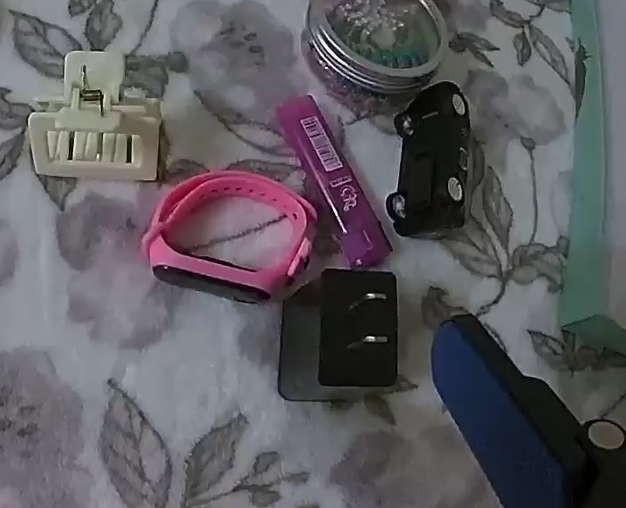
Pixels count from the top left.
### Give the depth of the spot at (219,96) relative to the camera.
The depth is 23.9 cm.

### How far off is the spot at (288,54) from the spot at (421,321)?
Best guess: 14.1 cm.

### Which is the far one, the spot at (422,437) or the spot at (288,54)?
The spot at (288,54).

### Tell me which of the spot at (139,221) and the spot at (375,114) sits nearer to the lens.
That would be the spot at (139,221).

### Estimate how far from the lens the spot at (589,165) is.
Close to 26.4 cm.

### Compute the depth of the spot at (421,321) in camera coordinates.
That's 23.3 cm.

